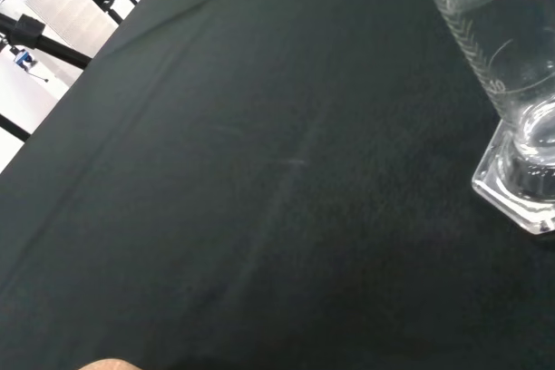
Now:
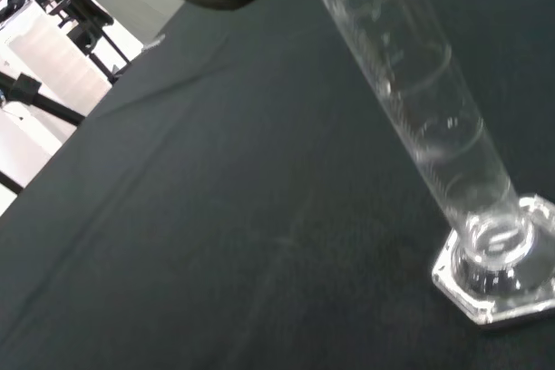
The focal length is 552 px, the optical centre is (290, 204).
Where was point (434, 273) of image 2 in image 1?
[475, 179]
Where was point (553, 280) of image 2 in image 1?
out of view
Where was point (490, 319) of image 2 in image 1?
[550, 226]
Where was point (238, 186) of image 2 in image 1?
[244, 109]
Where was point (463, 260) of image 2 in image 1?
[513, 158]
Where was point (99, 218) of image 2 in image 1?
[100, 156]
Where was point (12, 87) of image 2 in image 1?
[13, 28]
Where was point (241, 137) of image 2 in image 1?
[248, 57]
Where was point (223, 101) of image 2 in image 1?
[230, 23]
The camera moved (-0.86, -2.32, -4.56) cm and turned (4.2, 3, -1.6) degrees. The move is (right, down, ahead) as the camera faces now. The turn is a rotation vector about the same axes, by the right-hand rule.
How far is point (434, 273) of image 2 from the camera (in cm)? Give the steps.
In image 1: (475, 179)
Lens distortion: small
With the camera's turn undone = (475, 179) rotated by (-4.2, -3, 1.6) degrees = (443, 224)
Parallax in y = 224 − 273 = -49 px
Pixels from centre = 224 − 204 = 20 px
Depth = (focal length × move down − pixels from centre × move ahead) ÷ parallax = (552 × (-2.32) − 20 × (-4.56)) ÷ (-49) = (-1280.64 − (-91.2)) ÷ (-49) = -1189.44 ÷ (-49) = 24.3 cm
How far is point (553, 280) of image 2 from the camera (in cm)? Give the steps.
In image 1: out of view, so can't triangulate
Depth ≈ 21.1 cm
